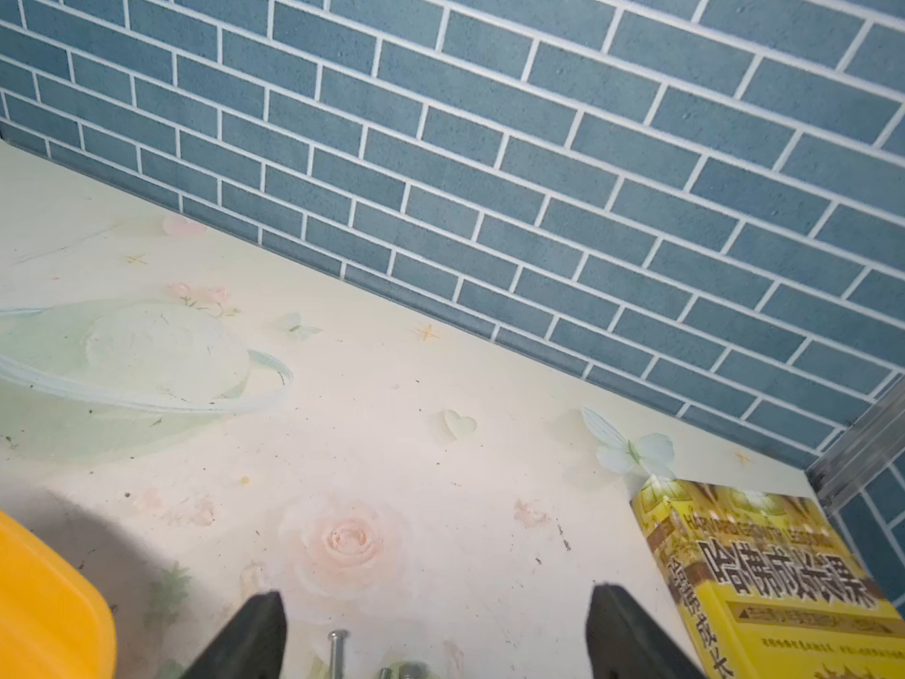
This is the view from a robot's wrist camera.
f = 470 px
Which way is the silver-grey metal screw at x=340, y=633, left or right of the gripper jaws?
left
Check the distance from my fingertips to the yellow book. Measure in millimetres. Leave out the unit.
375
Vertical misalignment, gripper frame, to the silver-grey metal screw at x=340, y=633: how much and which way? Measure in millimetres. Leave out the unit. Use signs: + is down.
190
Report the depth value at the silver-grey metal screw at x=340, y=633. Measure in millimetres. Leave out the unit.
288
